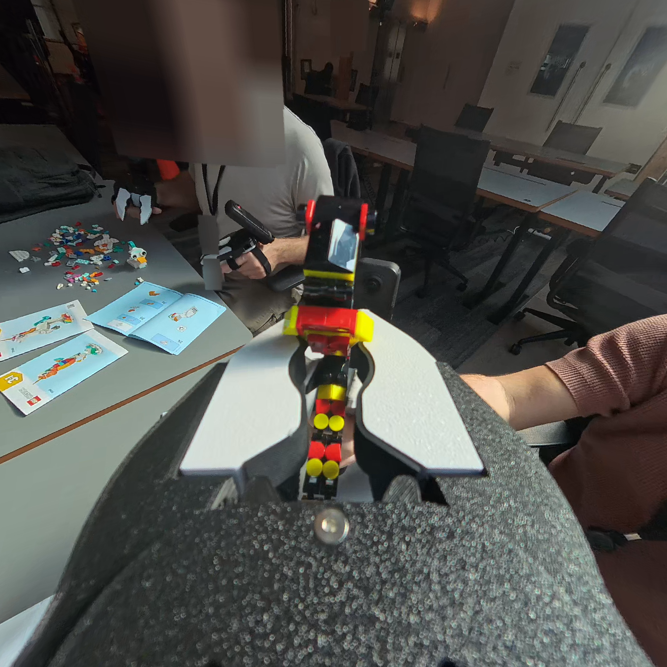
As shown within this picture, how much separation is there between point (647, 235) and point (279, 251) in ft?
4.876

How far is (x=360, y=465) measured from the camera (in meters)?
0.078

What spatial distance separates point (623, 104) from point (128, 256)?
6.609 metres

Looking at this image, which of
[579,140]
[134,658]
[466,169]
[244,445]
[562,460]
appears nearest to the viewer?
[134,658]

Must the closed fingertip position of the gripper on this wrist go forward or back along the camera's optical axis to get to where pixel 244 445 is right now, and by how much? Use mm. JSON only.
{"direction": "back", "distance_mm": 76}

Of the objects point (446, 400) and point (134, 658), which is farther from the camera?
point (446, 400)

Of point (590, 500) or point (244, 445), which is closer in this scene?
point (244, 445)

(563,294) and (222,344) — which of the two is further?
(563,294)

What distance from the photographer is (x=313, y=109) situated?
318.8 cm

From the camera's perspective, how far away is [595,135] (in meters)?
2.979

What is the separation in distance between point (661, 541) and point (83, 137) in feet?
7.452

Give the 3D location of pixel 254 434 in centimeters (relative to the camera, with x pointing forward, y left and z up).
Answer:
(6.9, 2.0, -2.5)

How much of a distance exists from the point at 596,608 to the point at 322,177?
83.1 centimetres

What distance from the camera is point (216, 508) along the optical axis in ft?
0.183

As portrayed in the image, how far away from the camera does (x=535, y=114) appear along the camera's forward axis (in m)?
4.868

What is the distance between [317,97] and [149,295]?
5612 mm

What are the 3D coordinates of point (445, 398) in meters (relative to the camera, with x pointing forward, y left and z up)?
(0.080, -0.032, -0.019)

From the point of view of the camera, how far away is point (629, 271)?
4.060ft

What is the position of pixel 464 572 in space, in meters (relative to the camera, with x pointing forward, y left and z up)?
(0.044, -0.021, -0.038)

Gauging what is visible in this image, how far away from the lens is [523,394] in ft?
1.355

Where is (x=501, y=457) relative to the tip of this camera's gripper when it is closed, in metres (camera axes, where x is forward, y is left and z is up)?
(-0.078, -0.039, -0.038)

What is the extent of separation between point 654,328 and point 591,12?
667.8cm

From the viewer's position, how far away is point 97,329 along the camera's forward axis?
615mm

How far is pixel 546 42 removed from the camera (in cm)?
442.4

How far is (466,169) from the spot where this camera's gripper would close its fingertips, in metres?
1.863

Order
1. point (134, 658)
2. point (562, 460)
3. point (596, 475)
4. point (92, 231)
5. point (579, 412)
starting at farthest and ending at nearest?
point (92, 231)
point (562, 460)
point (596, 475)
point (579, 412)
point (134, 658)

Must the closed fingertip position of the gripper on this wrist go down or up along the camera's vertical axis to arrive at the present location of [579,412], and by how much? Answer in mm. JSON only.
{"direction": "down", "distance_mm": 121}
